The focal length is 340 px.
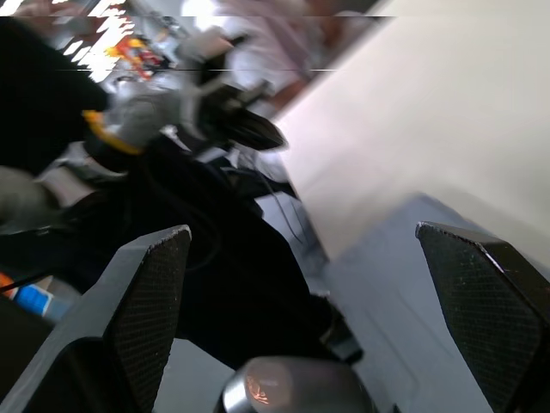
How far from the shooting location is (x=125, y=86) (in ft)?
1.225

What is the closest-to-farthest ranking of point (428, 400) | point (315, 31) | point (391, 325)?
point (428, 400)
point (391, 325)
point (315, 31)

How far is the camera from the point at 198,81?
0.352 meters

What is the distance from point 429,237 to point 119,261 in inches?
3.20

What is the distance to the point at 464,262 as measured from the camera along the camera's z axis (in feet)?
0.258

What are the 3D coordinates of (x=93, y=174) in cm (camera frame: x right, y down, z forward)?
(-20.2, -4.2, 38.4)

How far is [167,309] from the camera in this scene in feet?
0.265

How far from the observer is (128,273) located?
0.068 metres

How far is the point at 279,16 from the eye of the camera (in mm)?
982

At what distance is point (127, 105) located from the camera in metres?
0.370

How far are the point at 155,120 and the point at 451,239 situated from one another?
0.362m

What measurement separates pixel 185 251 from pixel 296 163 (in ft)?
1.622

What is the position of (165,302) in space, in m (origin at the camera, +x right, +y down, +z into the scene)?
(-0.025, 0.022, 0.080)

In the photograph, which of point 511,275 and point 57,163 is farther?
point 57,163

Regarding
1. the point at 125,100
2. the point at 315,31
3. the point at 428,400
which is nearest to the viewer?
the point at 428,400

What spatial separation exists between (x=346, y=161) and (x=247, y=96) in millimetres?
167

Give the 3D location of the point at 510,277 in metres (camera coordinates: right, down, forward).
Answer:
(0.047, 0.013, 0.065)

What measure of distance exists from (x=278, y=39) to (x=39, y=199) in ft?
2.725

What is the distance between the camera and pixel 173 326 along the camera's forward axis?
0.084m

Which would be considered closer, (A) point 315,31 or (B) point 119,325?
(B) point 119,325

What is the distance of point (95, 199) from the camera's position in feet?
1.267

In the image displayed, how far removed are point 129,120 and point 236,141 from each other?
123 mm

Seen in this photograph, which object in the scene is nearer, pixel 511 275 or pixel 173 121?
pixel 511 275
